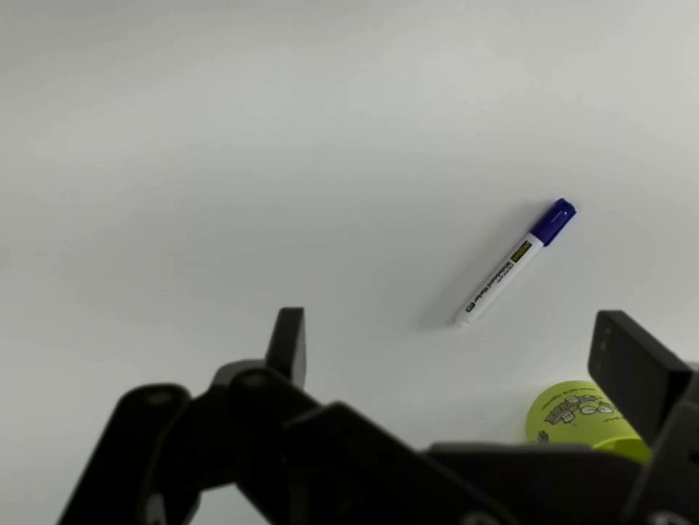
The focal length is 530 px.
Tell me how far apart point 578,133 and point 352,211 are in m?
0.19

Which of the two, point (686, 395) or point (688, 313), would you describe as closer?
point (686, 395)

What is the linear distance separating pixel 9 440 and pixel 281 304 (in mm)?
290

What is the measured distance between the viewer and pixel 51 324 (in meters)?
0.47

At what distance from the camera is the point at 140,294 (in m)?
0.46

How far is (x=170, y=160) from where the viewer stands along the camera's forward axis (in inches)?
17.27

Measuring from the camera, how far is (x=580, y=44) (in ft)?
1.35

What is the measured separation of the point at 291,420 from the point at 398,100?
0.37m

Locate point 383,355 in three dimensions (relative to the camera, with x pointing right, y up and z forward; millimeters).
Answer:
(30, -82, 469)

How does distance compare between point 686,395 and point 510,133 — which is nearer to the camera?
point 686,395

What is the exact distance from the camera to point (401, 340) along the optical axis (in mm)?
466

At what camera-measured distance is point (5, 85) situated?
1.408 feet

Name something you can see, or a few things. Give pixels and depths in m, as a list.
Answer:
- marker [505, 270]: 0.438 m

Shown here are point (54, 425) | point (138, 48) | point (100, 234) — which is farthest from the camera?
point (54, 425)

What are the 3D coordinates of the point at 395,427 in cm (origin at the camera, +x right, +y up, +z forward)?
(4.1, -15.0, 48.4)

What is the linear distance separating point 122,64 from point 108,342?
0.771 feet

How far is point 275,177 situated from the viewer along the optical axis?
43.9cm

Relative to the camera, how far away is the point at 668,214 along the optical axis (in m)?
0.44
